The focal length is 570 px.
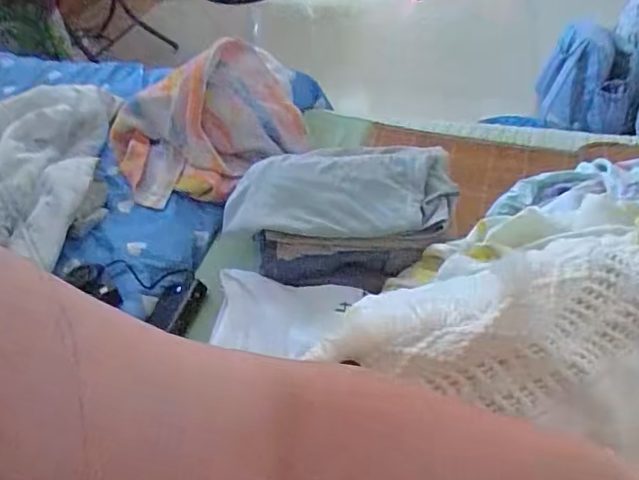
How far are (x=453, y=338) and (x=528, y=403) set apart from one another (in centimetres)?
7.0

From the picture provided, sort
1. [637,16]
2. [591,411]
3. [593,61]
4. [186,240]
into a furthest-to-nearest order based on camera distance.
[637,16] > [593,61] > [186,240] > [591,411]

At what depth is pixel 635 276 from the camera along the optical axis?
44.6 centimetres

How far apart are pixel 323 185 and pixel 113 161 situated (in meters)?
0.463

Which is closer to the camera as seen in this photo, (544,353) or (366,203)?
(544,353)

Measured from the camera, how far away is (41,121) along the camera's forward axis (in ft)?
3.605

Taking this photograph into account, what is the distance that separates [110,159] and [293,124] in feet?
1.113

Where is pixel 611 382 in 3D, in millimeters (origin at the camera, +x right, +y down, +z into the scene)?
(211, 103, 411)

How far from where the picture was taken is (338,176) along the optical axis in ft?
2.542

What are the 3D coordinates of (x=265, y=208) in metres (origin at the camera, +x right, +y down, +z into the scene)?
(-0.073, -0.043, 0.767)

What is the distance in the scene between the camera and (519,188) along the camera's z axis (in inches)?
35.57

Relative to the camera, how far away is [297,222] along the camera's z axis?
0.751 metres

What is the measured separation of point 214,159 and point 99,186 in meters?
0.216

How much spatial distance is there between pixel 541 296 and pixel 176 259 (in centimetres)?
61.7

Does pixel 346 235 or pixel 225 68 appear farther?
pixel 225 68

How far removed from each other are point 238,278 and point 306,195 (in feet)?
0.492

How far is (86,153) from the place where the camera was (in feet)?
3.398

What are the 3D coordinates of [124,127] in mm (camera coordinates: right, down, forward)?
(-363, -209, 1057)

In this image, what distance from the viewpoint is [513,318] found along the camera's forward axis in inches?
15.81

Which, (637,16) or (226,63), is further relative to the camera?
(637,16)

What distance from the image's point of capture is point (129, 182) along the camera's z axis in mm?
1017

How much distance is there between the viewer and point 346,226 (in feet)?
2.446

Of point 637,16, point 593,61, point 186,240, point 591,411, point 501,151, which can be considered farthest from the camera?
point 637,16
